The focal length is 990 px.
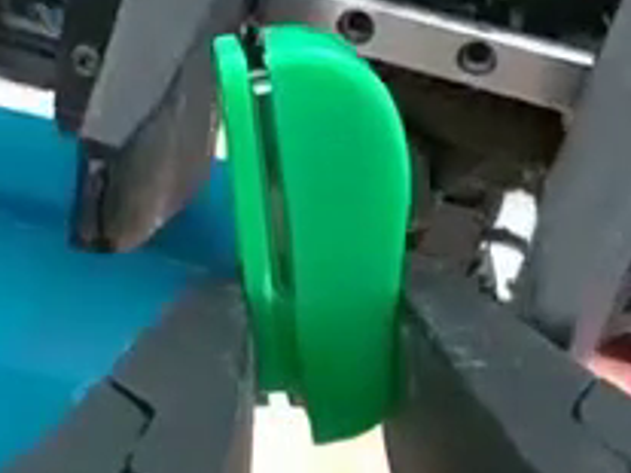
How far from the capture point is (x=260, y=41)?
103mm

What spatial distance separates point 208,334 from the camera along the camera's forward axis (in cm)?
8.4

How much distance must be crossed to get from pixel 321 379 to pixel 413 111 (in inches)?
3.01

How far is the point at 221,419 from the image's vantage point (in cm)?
6.9

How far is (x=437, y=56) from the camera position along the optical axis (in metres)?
0.154

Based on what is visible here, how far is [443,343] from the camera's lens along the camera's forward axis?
83 mm

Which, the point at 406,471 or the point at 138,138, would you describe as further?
the point at 138,138

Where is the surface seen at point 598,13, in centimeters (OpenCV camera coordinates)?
(4.3, -3.5, 15.4)

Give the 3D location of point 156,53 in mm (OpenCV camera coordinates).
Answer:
(-21, -24, 128)

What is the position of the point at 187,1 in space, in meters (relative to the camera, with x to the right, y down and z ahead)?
(-0.018, -0.033, 0.134)

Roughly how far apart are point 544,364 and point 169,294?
1.433 feet

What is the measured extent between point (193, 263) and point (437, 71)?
1.252 feet

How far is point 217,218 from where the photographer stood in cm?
50.8

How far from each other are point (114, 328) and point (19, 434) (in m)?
0.113

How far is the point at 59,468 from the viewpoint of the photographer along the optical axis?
0.202 ft

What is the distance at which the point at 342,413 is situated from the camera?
10.0 centimetres

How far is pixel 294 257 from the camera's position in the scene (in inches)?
3.78

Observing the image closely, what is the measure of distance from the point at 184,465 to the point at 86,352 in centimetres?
41.1

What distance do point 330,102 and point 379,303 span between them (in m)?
0.020
